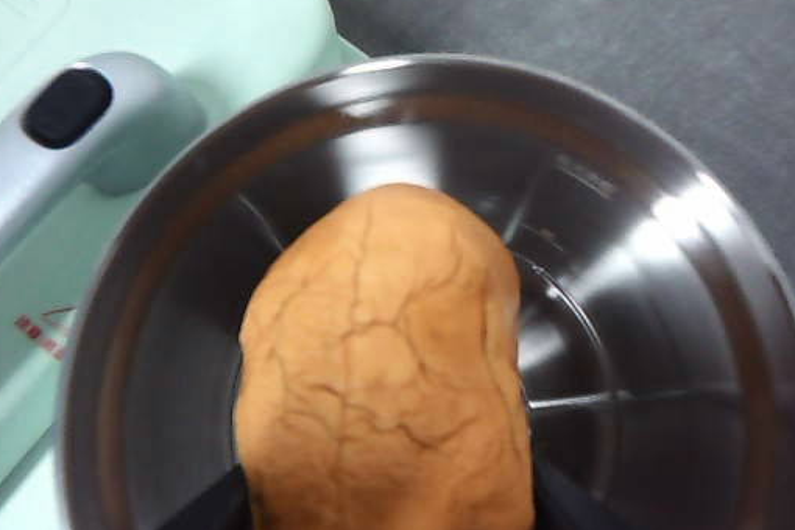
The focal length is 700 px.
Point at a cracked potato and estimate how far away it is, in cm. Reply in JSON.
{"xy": [384, 438], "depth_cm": 9.9}
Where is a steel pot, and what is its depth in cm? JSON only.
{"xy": [688, 331], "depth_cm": 16.5}
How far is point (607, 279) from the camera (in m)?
0.178
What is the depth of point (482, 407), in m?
0.104
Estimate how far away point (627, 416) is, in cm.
18.7
